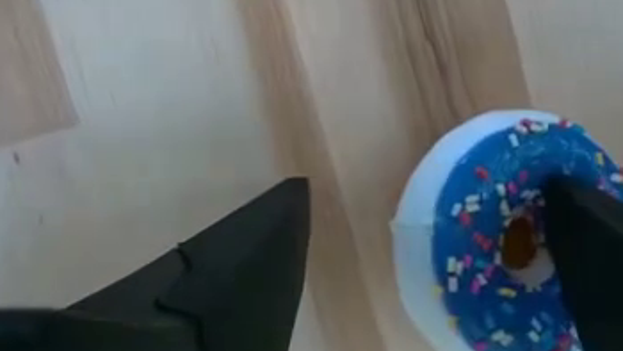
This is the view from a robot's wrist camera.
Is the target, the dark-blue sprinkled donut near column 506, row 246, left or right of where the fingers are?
Right.

